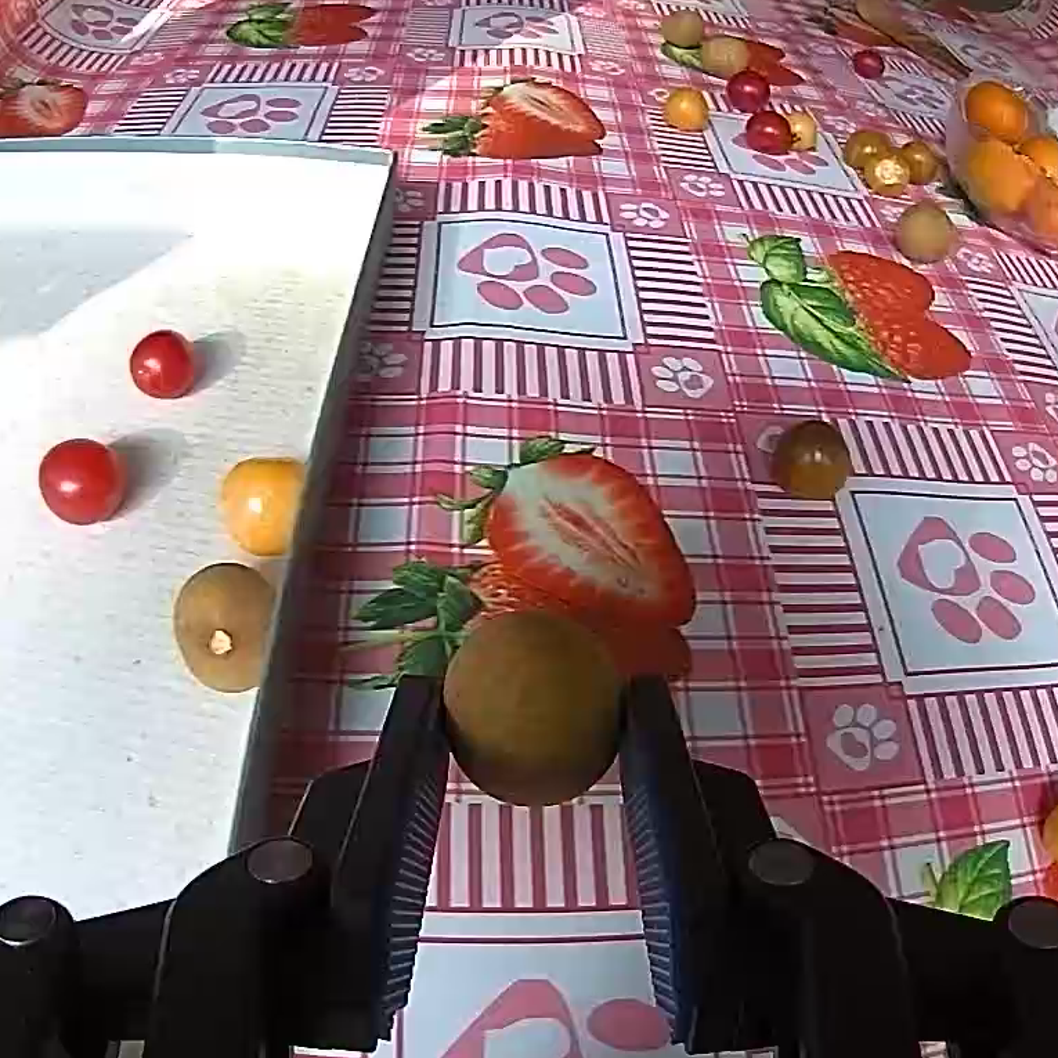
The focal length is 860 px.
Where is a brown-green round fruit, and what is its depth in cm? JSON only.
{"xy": [530, 722], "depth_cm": 10.8}
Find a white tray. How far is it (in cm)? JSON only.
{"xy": [306, 166], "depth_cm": 27.7}
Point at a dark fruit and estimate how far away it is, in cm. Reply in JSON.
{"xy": [811, 459], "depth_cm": 22.9}
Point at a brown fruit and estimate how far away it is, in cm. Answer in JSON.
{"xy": [223, 625], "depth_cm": 16.8}
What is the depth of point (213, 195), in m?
0.283
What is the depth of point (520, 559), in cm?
21.7
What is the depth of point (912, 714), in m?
0.198
